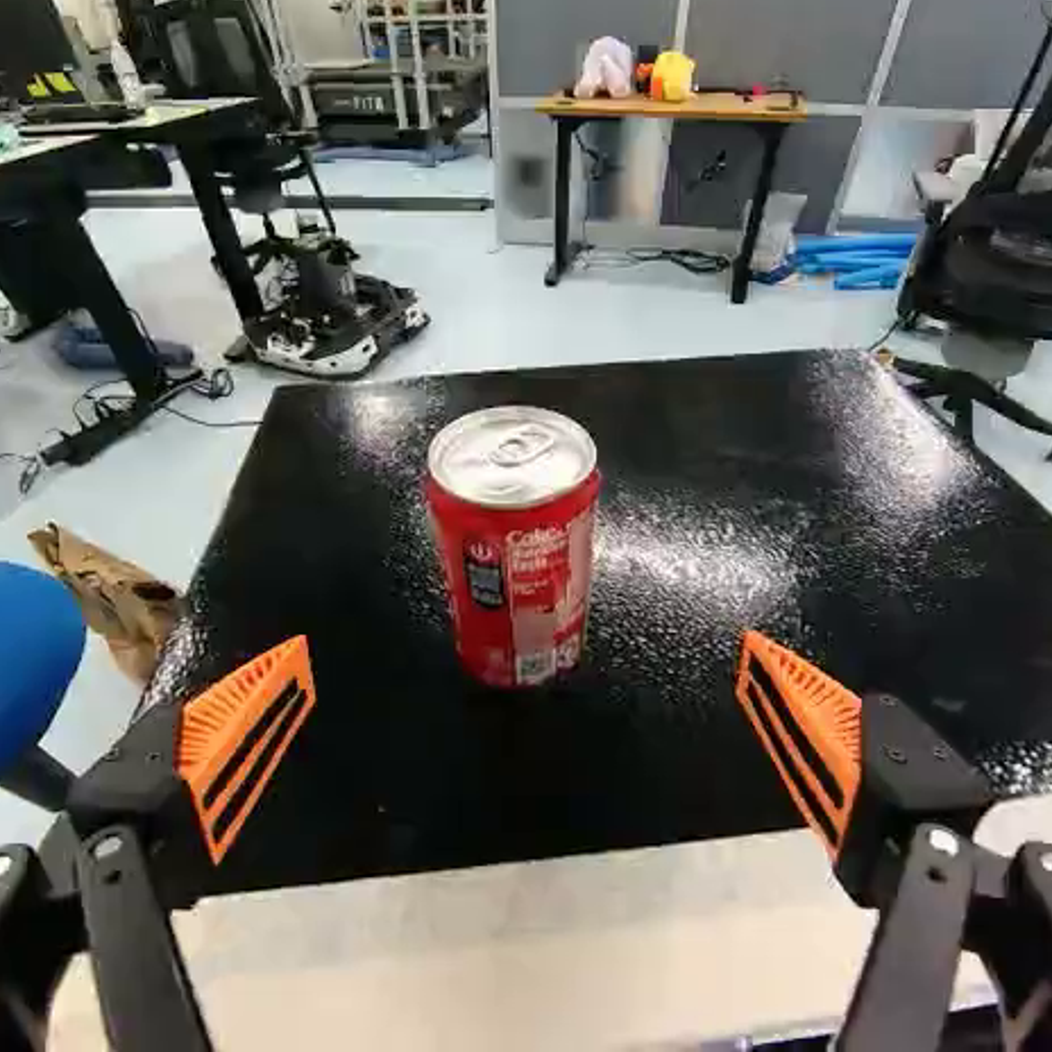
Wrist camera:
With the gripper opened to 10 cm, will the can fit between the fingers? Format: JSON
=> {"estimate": true}
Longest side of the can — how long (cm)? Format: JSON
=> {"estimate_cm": 11.3}
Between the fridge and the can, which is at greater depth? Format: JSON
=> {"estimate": "fridge"}
